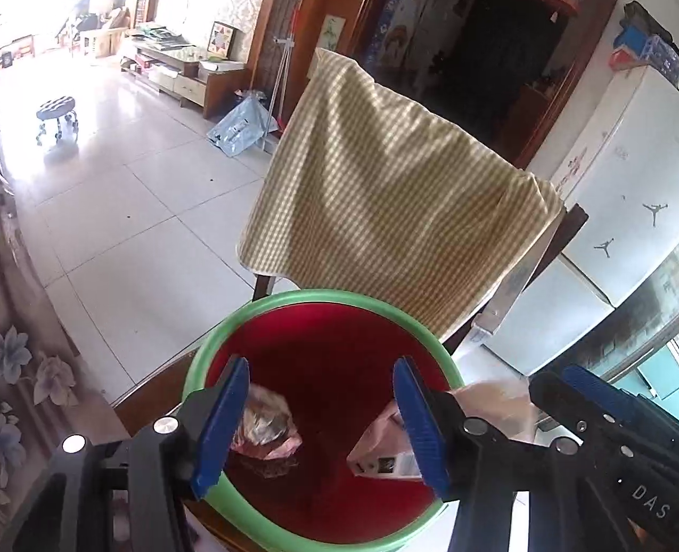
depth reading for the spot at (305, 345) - 359 mm
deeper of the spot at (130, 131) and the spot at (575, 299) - the spot at (130, 131)
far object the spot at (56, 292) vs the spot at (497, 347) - the spot at (497, 347)
